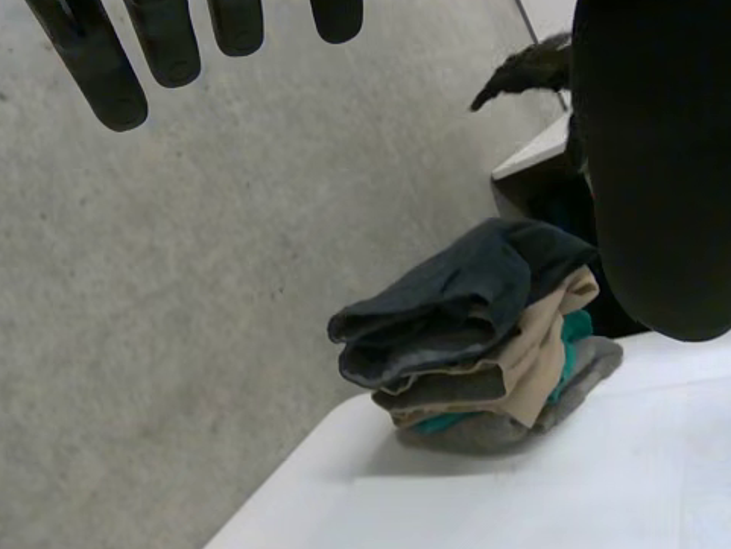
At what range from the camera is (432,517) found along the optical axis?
57.2 centimetres

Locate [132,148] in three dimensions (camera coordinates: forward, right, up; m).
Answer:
(0.809, -0.323, 0.175)

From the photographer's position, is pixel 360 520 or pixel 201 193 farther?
pixel 201 193

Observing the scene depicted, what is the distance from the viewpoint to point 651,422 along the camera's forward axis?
0.554 metres

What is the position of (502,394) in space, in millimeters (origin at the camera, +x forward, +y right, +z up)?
(568, 127, -112)

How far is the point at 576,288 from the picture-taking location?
2.169 feet

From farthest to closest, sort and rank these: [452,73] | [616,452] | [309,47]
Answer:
1. [452,73]
2. [309,47]
3. [616,452]

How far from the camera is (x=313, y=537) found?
0.637m

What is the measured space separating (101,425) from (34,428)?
74 millimetres

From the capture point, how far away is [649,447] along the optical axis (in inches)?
20.59

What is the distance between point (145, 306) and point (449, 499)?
0.441m

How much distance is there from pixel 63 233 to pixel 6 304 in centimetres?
10.9

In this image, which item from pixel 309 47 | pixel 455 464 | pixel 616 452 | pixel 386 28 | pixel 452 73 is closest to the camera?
pixel 616 452

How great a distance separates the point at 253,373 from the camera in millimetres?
873

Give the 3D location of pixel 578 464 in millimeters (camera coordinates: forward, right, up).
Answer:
(546, 190, -169)

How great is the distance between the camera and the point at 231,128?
970mm

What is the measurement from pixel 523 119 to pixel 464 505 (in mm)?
1851

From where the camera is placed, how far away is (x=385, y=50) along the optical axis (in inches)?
57.95

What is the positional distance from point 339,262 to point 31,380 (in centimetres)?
58.1

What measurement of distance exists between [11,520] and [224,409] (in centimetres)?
28.6

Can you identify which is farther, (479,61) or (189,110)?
(479,61)

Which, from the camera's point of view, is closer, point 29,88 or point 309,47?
point 29,88

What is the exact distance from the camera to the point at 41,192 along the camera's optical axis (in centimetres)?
69.1
